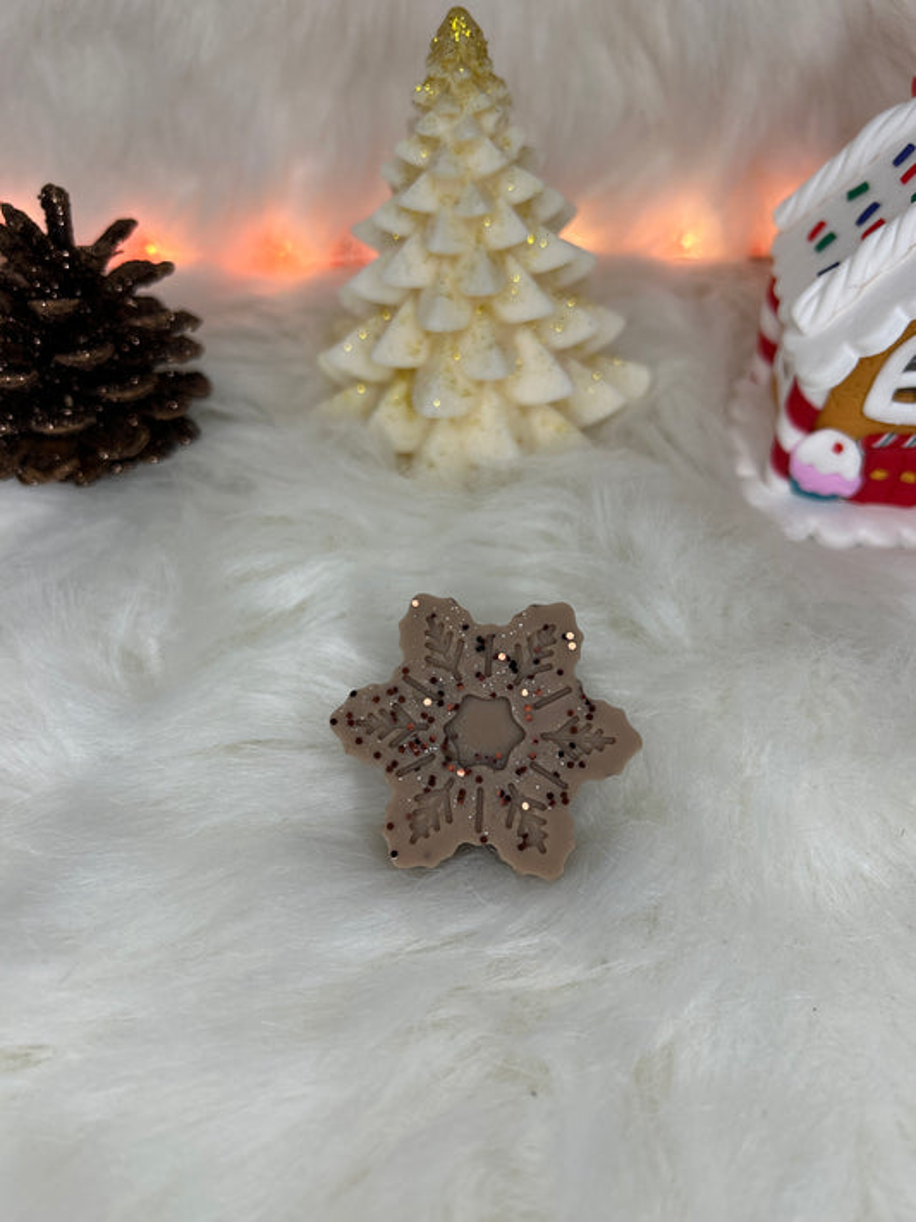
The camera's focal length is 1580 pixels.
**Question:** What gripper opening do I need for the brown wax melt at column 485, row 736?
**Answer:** Maybe 5.3 centimetres.

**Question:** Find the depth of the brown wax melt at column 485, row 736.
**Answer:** Roughly 27.7 centimetres.

